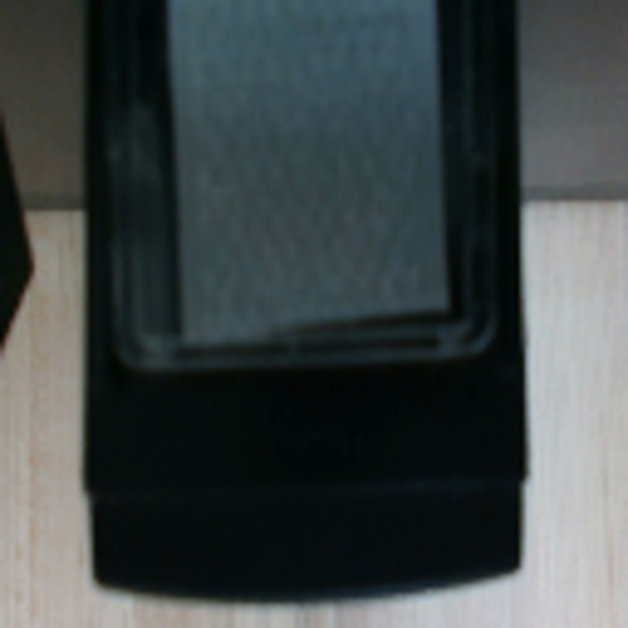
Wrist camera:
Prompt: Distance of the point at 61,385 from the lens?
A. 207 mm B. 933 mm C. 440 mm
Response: A

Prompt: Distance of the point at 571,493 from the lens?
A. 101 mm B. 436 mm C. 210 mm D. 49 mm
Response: C

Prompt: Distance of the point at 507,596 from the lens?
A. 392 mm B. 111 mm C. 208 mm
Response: C

